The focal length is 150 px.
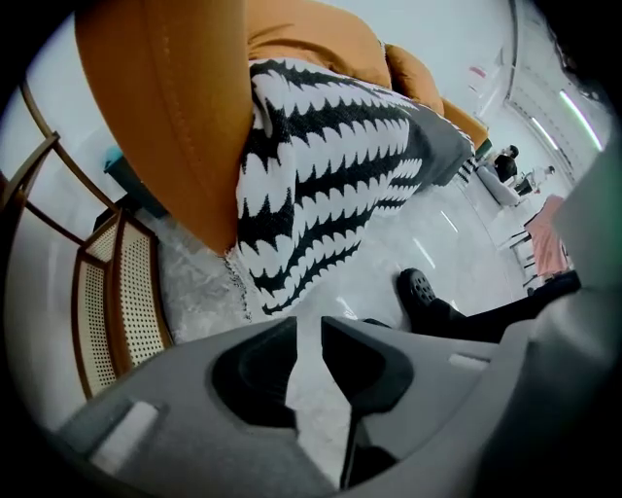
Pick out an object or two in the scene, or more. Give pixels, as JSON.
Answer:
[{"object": "blanket", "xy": [330, 176]}]

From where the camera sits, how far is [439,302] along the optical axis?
30.9 cm

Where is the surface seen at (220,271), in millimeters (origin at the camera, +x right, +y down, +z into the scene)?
(-277, 76, 395)

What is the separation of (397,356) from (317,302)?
1.052 ft

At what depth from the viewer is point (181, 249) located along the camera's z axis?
0.395 meters

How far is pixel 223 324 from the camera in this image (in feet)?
1.116

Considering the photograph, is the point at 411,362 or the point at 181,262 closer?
the point at 411,362

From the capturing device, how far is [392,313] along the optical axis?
0.369 metres

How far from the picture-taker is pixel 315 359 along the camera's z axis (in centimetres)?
29.0

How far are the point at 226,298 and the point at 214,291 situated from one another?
4.5 cm

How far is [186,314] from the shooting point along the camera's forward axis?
0.324 metres

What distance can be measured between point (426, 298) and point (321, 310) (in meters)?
0.300

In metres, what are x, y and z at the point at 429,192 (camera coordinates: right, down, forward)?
(0.718, -0.336, 0.732)

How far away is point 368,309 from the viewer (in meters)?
0.366

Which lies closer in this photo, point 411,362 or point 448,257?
point 411,362

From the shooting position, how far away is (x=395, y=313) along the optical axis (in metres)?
0.371

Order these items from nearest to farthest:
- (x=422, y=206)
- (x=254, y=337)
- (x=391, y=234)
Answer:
1. (x=254, y=337)
2. (x=391, y=234)
3. (x=422, y=206)

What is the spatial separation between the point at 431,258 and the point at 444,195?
64.5cm
